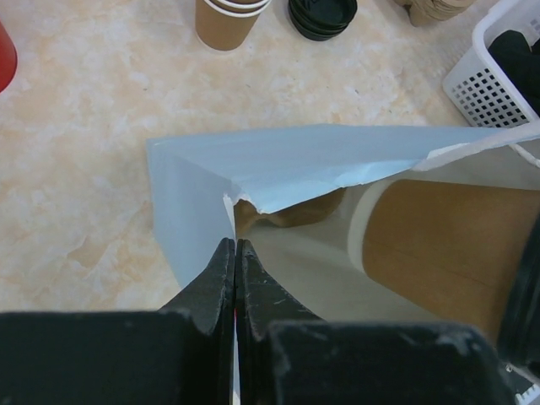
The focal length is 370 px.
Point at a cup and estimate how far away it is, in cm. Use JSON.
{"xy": [437, 238], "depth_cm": 17.7}
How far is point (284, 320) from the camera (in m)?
0.073
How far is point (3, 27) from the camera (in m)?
0.383
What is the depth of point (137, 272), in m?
0.393
